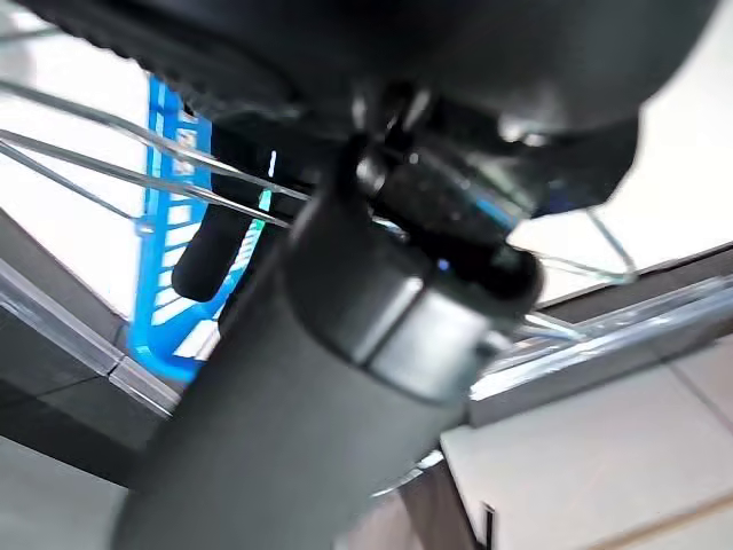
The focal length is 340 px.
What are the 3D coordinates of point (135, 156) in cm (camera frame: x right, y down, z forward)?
(-29.4, -16.9, 42.9)

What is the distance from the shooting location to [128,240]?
49.9cm

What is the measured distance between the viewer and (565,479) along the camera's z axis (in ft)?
2.691

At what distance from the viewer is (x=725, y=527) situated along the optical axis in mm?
695

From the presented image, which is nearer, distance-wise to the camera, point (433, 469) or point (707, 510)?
point (707, 510)

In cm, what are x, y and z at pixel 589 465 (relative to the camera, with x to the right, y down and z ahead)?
(52.7, 42.1, 82.7)

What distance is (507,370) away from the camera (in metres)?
0.779

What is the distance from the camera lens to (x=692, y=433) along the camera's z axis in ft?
2.692

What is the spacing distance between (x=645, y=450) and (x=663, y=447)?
44 millimetres

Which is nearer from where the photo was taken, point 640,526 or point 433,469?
point 640,526

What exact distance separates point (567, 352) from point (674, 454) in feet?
1.208

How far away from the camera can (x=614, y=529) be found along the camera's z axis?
74.0 cm

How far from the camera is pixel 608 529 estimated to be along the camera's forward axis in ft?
2.435

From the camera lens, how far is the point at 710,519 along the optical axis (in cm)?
71.1

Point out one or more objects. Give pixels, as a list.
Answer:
- wire handles (102,170)

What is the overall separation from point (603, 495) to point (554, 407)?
0.708 ft

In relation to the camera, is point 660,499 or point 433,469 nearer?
point 660,499

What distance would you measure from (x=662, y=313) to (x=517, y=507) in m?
0.556
